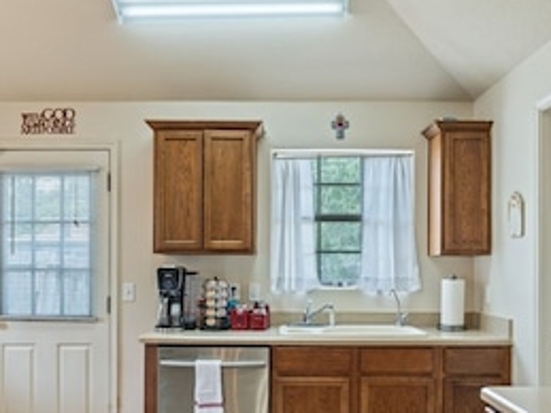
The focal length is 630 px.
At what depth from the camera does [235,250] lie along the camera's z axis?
3.83 m

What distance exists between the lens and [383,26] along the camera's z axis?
376cm

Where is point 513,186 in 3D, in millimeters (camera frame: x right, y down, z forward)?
(1291, -90, 3480)

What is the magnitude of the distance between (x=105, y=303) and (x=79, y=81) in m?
1.42

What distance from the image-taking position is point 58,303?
13.5ft

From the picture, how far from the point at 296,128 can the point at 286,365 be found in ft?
5.35

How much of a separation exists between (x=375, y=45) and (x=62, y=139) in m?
2.09

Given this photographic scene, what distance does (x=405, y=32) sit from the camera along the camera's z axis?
12.4ft

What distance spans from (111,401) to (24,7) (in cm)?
240

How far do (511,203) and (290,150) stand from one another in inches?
56.7

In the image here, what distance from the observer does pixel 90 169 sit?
4.23m

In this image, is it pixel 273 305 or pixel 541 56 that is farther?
pixel 273 305

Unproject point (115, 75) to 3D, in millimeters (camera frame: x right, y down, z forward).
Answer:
(-1000, -788, 4107)

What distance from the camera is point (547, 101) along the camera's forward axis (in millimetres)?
3088

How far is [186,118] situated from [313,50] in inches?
37.6

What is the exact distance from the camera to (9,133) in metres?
4.30

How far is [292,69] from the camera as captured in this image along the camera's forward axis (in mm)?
4056

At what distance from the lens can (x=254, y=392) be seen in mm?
3353

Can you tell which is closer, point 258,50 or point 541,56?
point 541,56

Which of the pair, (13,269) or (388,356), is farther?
(13,269)

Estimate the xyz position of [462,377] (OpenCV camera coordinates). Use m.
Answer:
(1.03, 0.95, 3.37)
